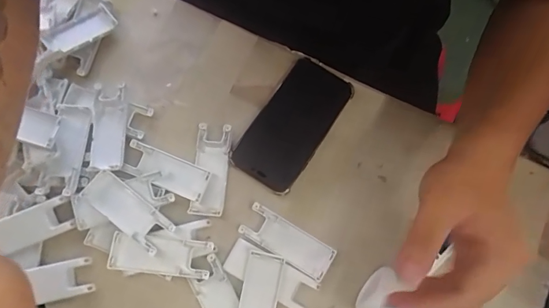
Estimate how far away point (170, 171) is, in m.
0.428
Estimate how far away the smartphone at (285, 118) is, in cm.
44.4
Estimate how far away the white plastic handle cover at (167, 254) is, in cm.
40.3
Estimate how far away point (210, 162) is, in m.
0.431
